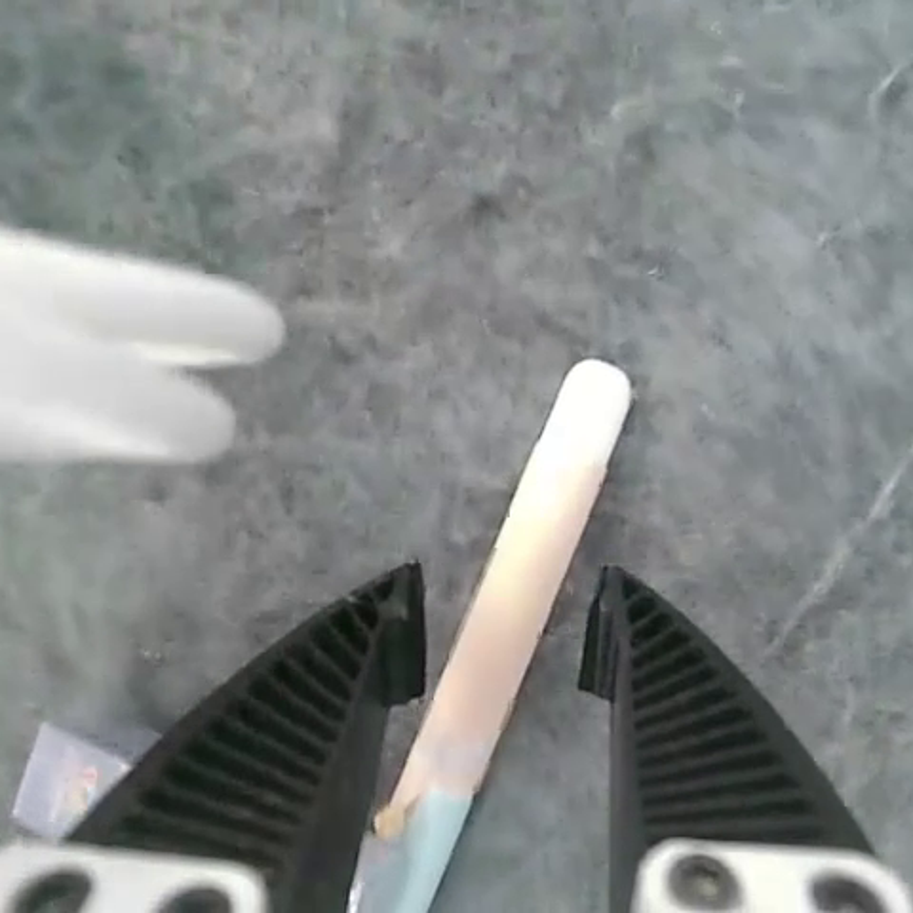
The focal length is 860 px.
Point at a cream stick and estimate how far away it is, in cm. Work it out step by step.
Pixel: (537, 535)
Opposite edges: (462, 622), (533, 653)
Size in the image = √((533 − 462)² + (653 − 622)²) = 77 px
Physical size ≈ 1.3 cm
Depth = focal length × physical size ÷ size in the image = 860 × 1.3 ÷ 77 = 14.5 cm
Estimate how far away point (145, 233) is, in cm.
16.1
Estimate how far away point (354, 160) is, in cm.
15.9
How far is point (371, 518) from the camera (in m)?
0.151
